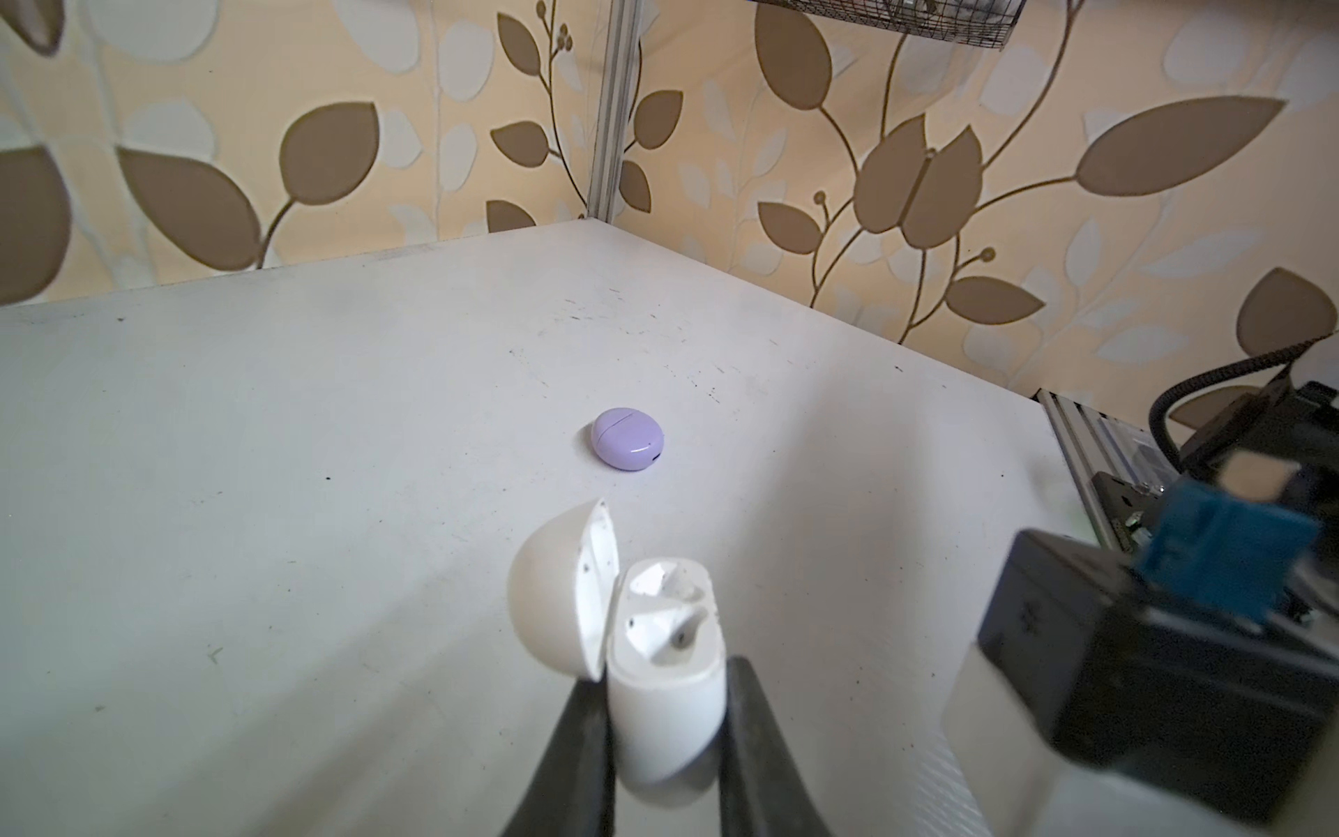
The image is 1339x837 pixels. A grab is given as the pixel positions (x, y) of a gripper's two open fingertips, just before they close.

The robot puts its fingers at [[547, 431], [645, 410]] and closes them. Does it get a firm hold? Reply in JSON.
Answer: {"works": false, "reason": "slips"}

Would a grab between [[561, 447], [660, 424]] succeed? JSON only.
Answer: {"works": true}

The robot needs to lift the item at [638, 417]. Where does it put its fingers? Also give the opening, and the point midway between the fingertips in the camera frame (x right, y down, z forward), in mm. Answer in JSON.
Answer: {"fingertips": [[575, 436], [674, 459]], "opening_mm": 70, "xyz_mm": [-30, 20, 322]}

